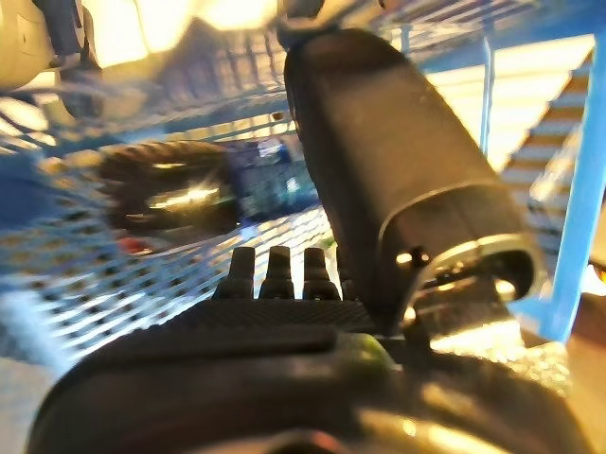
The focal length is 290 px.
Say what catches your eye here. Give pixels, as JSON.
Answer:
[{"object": "dark drink bottle", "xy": [170, 195]}]

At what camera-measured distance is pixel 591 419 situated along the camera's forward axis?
34.22 inches
